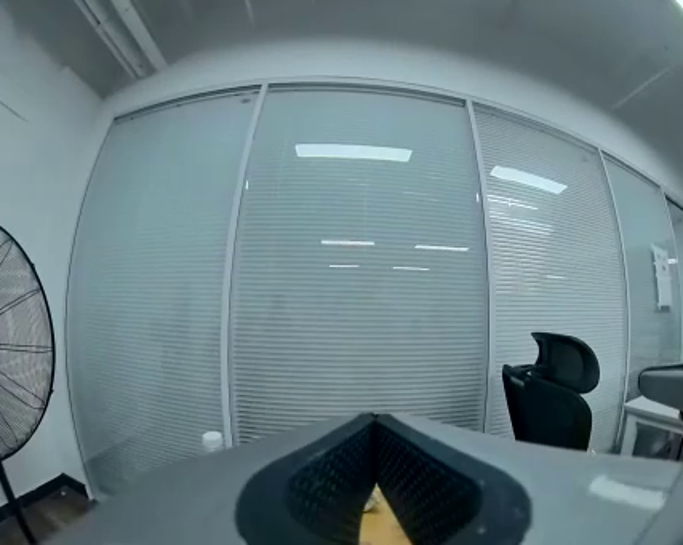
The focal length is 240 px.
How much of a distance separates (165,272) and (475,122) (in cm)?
163.5

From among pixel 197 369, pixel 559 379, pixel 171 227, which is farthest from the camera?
pixel 171 227

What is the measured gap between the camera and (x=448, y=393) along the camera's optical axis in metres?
0.829

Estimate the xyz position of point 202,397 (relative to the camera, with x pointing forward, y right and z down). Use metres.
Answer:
(0.844, -0.574, 0.487)

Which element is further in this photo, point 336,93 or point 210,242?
point 336,93

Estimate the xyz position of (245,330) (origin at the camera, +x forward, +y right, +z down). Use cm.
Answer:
(90.1, -37.6, 21.8)

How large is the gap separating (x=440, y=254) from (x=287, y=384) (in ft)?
2.614

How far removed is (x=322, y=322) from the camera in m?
0.901

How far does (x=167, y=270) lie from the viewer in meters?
0.943

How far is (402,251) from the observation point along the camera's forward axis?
0.939 m

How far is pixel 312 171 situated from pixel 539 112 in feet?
4.759

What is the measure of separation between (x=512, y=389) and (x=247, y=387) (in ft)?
3.196

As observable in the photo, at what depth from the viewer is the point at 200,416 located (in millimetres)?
829

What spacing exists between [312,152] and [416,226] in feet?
1.826

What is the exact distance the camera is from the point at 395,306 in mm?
902

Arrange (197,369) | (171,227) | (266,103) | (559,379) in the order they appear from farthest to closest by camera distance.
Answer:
(266,103) > (171,227) > (197,369) > (559,379)

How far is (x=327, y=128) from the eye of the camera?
3.450 ft

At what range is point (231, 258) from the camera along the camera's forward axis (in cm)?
93.8

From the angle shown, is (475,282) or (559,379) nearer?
(559,379)

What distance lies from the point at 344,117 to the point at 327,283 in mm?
796

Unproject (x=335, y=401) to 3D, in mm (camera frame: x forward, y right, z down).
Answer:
(844, -33, 492)

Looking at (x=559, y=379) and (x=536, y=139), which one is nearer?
(x=559, y=379)

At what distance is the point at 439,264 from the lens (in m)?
0.925
